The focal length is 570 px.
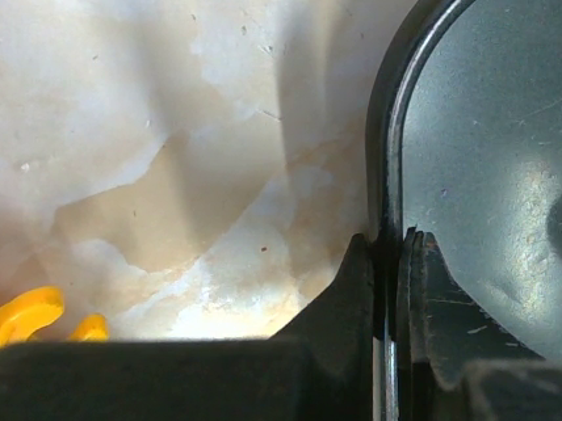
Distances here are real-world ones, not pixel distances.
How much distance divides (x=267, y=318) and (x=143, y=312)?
0.03 m

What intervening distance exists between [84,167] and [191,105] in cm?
2.3

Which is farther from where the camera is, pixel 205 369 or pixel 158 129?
pixel 158 129

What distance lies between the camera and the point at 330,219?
0.470 feet

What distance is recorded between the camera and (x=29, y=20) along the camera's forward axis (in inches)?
4.04

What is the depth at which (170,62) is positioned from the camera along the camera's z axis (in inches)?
4.42

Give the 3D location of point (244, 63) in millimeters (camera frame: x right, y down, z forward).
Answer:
(-7, -30, 116)

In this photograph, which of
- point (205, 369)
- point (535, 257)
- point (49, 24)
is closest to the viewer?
point (205, 369)

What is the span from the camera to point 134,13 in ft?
0.35

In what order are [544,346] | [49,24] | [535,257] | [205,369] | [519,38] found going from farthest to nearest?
[535,257] → [519,38] → [49,24] → [544,346] → [205,369]

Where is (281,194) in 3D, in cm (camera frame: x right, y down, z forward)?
(0.1, -0.4, 13.5)

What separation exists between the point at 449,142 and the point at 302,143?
1.55 inches

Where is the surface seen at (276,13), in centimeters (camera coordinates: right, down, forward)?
(-0.1, -3.9, 11.3)

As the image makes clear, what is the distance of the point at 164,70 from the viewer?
4.45 inches

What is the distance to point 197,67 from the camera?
0.375 feet

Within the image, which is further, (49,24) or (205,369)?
(49,24)

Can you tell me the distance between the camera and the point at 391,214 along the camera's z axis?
12.7 centimetres

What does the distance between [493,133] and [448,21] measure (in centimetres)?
4.0

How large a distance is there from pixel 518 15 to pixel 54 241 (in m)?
0.11

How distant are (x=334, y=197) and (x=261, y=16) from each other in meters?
0.05

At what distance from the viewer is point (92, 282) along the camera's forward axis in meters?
0.13

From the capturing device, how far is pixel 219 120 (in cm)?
12.1
